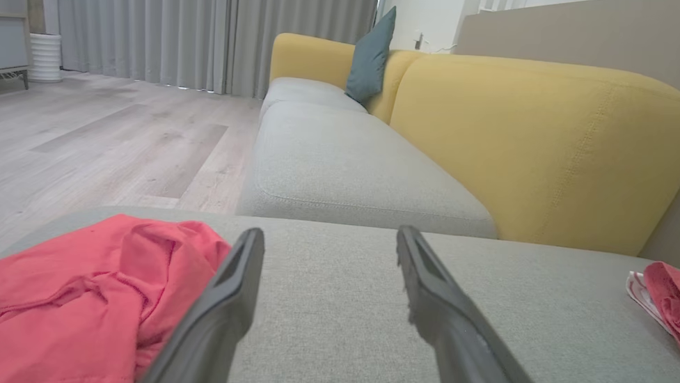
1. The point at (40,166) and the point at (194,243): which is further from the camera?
The point at (40,166).
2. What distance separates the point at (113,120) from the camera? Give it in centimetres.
About 200.3 cm.
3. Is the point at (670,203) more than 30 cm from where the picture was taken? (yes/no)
Yes.
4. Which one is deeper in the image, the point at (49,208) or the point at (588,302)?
The point at (49,208).
